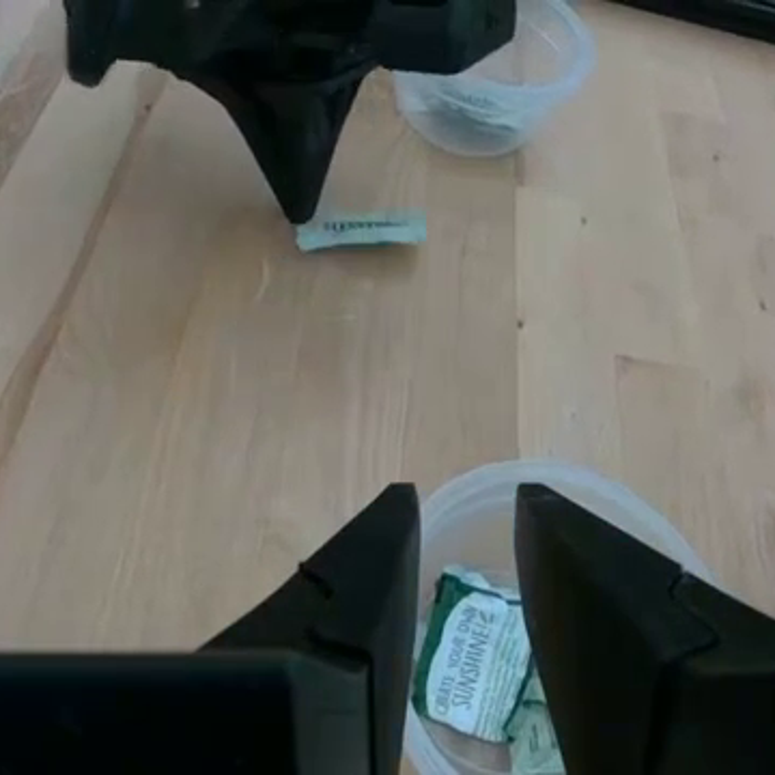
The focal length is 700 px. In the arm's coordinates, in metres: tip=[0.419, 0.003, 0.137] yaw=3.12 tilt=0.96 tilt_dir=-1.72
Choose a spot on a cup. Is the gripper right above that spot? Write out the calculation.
Cup: pixel (474, 532)
Spot straight below the gripper: (351, 690)
Gap right in the image: about 0.035 m
Gap up in the image: about 0.044 m
Image right, in the arm's axes = (cos(yaw), sin(yaw)) = (cos(3.12), sin(3.12)) = (-1.000, 0.022)
Image up, in the arm's axes = (-sin(yaw), cos(yaw)) = (-0.022, -1.000)
Move = gap right * image right + gap up * image up = 0.035 * (-1.000, 0.022) + 0.044 * (-0.022, -1.000) = (-0.036, -0.043) m
New position = tip + move = (0.419, 0.003) + (-0.036, -0.043) = (0.383, -0.040) m
Length of the move = sqrt((-0.036)^2 + (-0.043)^2) = 0.056 m
Lined up (within 0.02 m)? 0.056 >= 0.02, so no
